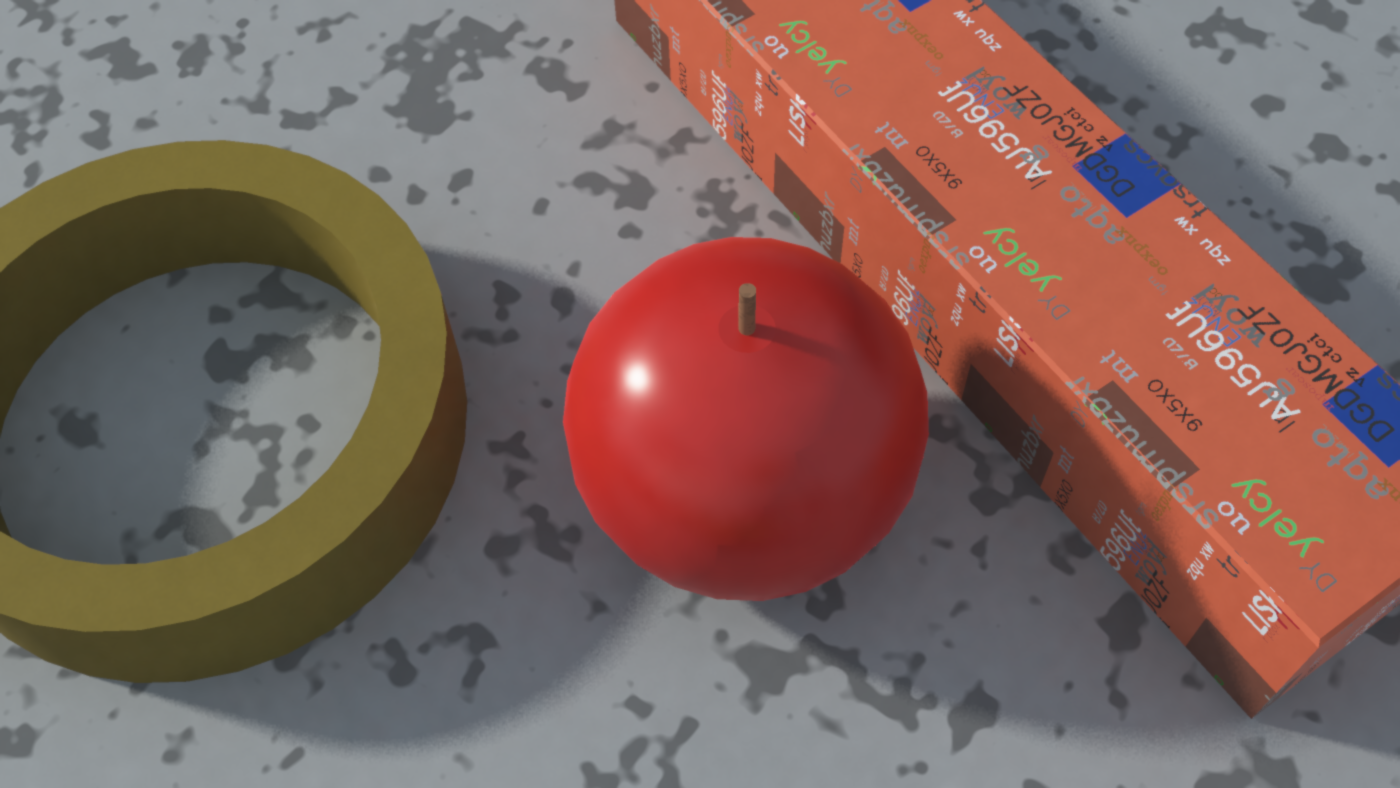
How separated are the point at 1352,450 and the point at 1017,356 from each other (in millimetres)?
54

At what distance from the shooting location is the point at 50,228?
27.7cm

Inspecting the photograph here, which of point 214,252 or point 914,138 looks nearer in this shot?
point 914,138

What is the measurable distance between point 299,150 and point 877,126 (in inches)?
4.87

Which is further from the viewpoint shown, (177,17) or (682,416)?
(177,17)

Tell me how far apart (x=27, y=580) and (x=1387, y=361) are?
244mm

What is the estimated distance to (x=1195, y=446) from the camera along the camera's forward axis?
0.238 metres

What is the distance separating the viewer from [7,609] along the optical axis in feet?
0.786

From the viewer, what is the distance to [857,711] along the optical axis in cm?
25.3

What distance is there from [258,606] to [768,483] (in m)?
0.086

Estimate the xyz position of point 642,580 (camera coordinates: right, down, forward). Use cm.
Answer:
(-1.0, 3.3, 26.6)

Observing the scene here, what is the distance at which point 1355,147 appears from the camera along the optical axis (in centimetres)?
31.1

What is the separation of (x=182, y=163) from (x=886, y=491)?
0.148 meters

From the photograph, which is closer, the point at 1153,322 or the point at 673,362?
the point at 673,362

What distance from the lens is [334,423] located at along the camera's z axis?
0.928ft

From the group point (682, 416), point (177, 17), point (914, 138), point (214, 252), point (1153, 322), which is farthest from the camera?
point (177, 17)

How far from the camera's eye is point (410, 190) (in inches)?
12.21

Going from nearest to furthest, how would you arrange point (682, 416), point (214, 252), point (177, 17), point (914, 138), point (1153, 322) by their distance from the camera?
point (682, 416) < point (1153, 322) < point (914, 138) < point (214, 252) < point (177, 17)

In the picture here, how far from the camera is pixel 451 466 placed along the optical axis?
27.3cm

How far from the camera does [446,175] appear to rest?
0.312 meters

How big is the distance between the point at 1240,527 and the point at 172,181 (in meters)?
0.197

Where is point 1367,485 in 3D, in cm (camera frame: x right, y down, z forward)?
(10.3, 1.4, 23.4)

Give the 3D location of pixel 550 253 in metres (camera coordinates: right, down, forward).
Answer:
(-0.030, -0.028, 0.302)
